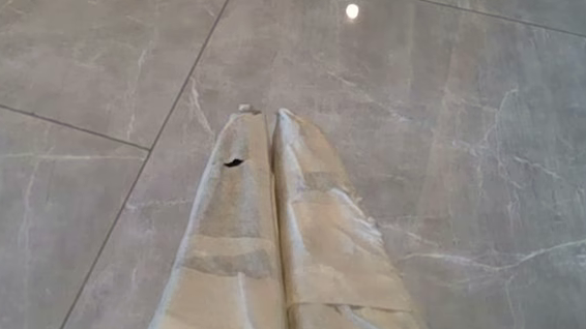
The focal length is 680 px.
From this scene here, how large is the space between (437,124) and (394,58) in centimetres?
13.3

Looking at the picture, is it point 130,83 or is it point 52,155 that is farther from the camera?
point 130,83

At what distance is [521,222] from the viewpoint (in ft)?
2.917

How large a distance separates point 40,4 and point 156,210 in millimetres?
445

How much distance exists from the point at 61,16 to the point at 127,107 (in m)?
0.226

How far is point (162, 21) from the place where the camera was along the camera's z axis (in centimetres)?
105.3

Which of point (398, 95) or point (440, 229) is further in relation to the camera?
point (398, 95)

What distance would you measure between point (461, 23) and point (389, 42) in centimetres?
12.4

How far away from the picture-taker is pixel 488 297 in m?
0.826

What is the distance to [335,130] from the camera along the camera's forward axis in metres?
0.938

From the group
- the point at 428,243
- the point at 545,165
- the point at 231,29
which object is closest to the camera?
the point at 428,243

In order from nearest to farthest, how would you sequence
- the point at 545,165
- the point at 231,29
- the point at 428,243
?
the point at 428,243 → the point at 545,165 → the point at 231,29

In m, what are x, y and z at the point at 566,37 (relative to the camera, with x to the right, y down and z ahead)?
(0.414, -0.194, 1.091)

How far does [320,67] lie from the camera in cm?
101.8

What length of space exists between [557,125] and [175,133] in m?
0.531

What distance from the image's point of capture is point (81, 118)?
928 mm

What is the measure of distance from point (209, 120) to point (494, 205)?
0.391 metres

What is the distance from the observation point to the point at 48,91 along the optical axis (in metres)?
0.950

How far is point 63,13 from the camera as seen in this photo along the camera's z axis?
1046 mm

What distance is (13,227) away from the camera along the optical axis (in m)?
0.818

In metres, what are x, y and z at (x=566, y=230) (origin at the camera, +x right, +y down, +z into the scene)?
(0.337, 0.083, 0.889)

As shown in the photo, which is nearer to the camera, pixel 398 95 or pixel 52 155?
pixel 52 155

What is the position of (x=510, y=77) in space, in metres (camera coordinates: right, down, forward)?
(0.314, -0.127, 1.033)
